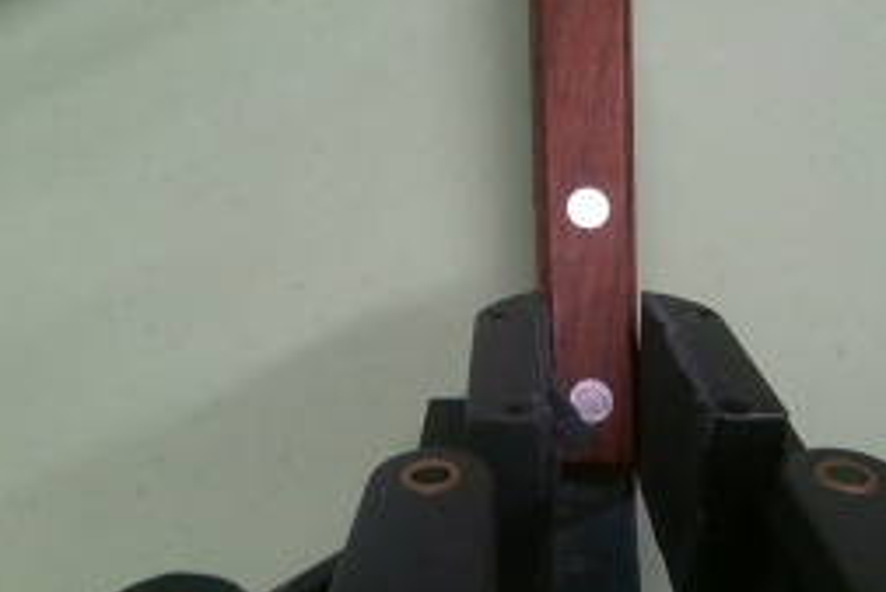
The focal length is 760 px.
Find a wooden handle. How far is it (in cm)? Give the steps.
Pixel: (572, 236)
Edges: (538, 198), (632, 196)
Span in the image = sqrt((632 - 538)**2 + (198 - 196)**2) = 94 px
True span ~ 1.2 cm
Distance from the camera = focal length * true span / span in the image = 760 * 1.2 / 94 = 9.7 cm
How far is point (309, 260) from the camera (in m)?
0.12
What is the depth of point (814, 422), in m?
0.13
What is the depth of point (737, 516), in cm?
7.8
